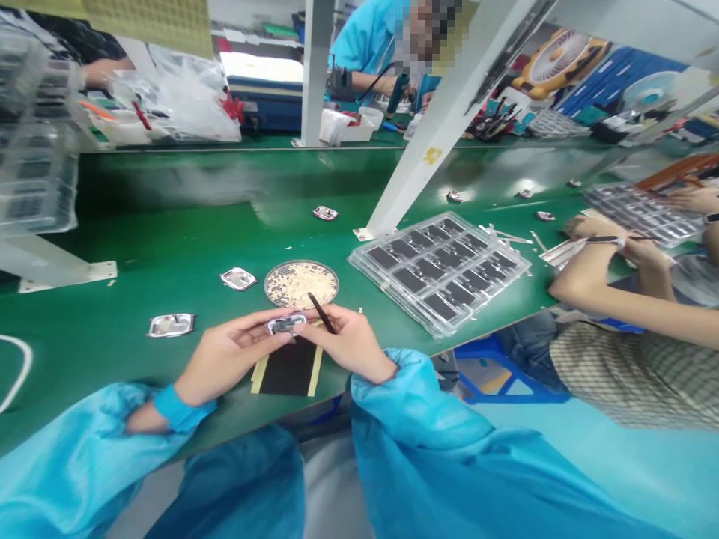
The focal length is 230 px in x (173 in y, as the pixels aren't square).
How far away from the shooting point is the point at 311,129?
59.6 centimetres

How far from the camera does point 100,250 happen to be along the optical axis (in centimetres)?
36.1

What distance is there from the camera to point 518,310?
1.559ft

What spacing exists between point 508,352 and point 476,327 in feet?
1.448

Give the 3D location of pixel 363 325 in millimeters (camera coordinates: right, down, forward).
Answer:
(4, 95, 297)

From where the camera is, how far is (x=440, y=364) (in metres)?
0.870

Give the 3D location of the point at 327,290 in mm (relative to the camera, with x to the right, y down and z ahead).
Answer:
(-53, 46, 377)

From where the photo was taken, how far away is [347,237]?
468mm

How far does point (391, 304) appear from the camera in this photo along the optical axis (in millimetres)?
401

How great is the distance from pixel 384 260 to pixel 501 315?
0.259 meters

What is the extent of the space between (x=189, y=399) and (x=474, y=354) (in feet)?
2.839

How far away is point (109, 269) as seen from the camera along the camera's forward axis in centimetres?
32.4

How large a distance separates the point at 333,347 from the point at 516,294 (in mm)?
410

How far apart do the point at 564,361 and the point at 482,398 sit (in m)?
0.530

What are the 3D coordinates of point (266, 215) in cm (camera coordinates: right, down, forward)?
(-19.3, -14.8, 46.8)

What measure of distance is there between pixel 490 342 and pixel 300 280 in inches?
29.25

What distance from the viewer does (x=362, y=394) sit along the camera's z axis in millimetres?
274

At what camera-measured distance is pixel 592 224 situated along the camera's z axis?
22.93 inches
